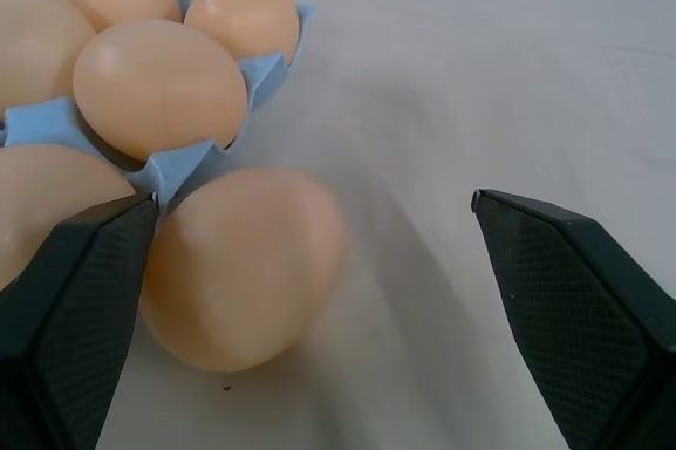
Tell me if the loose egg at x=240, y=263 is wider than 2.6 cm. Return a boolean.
true

